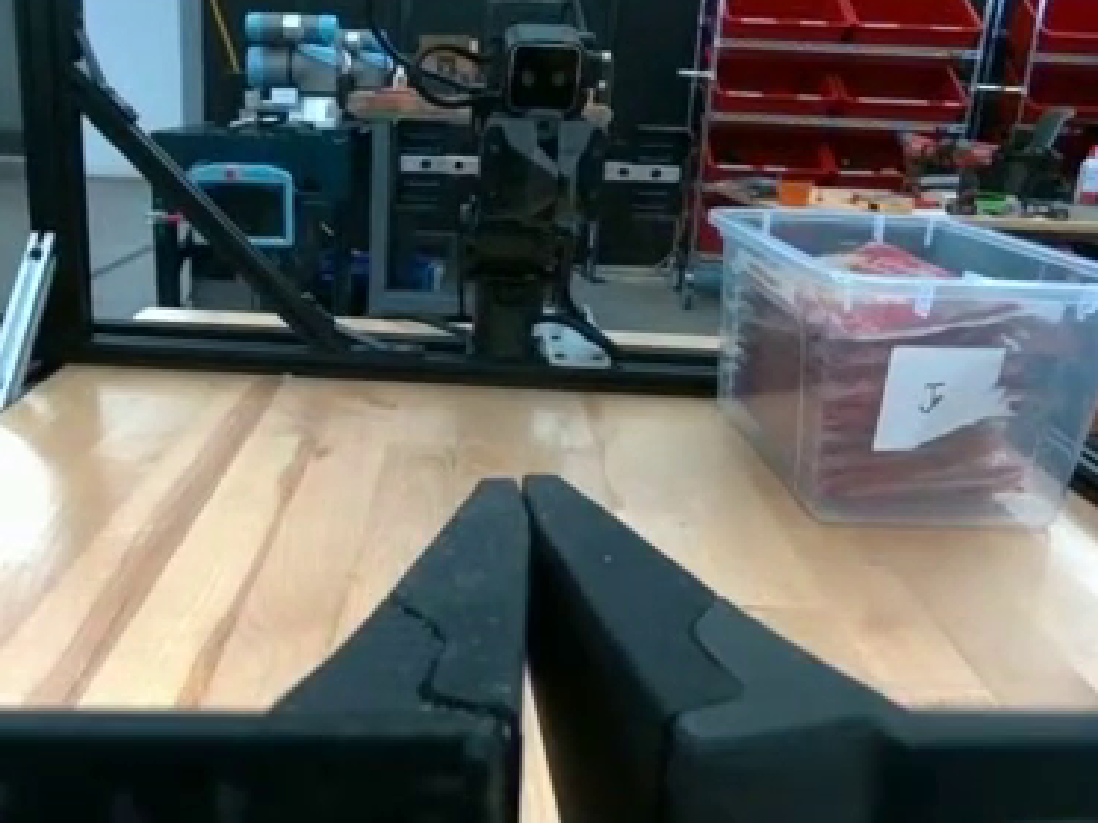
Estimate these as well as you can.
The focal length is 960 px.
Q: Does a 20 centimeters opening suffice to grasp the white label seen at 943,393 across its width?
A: Yes
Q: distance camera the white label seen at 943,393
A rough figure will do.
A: 51 centimeters
